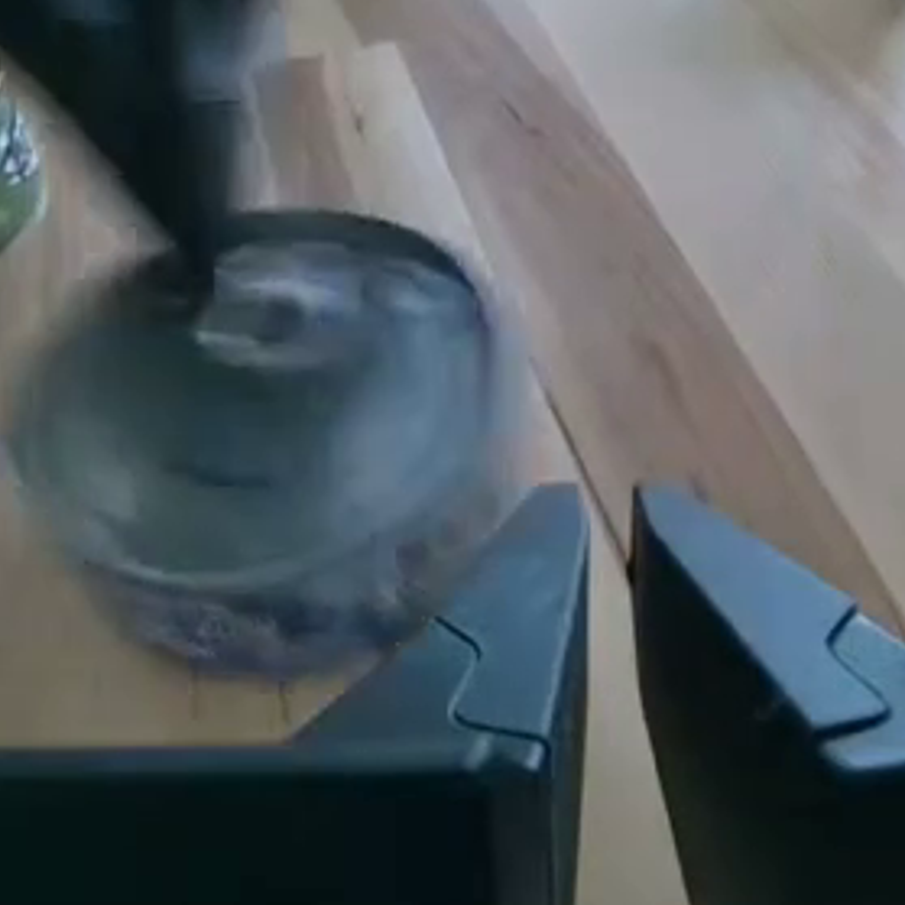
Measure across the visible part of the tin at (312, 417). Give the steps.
Real size: about 8.1 cm
Endpoints: (93, 585), (477, 292)
Size in the image = sqrt((477 - 93)^2 + (585 - 292)^2) = 483 px
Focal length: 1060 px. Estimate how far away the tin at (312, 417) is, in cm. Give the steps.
Distance from the camera = focal length * real size / size in the image = 1060 * 8.1 / 483 = 17.8 cm
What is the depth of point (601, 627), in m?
0.181
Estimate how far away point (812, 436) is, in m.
0.208
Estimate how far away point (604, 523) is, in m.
0.195
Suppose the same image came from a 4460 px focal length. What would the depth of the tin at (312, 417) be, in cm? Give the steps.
Distance from the camera = focal length * real size / size in the image = 4460 * 8.1 / 483 = 74.8 cm
